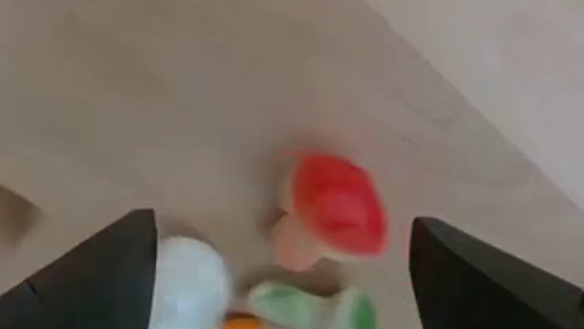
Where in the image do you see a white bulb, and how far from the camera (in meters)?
(183, 328), 0.143 meters

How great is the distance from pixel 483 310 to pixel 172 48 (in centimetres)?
8.5

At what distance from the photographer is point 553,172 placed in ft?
0.545

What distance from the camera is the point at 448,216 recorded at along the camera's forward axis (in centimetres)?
16.8

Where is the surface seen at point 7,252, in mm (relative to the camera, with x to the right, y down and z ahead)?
(-78, 24, 149)

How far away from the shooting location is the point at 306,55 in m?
0.136

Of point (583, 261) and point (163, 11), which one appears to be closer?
point (163, 11)

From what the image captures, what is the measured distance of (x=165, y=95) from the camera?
0.441ft

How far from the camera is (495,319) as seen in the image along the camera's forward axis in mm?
83

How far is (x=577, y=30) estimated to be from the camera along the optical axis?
0.145 metres

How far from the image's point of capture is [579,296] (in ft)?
0.258

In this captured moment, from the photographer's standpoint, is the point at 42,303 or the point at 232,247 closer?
the point at 42,303

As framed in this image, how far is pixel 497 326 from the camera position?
3.24 inches

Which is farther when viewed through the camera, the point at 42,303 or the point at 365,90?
the point at 365,90

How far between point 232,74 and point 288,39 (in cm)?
1.6

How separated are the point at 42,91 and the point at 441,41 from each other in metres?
0.096

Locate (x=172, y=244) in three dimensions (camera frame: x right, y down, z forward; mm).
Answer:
(-32, 21, 150)

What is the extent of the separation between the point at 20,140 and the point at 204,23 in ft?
0.177
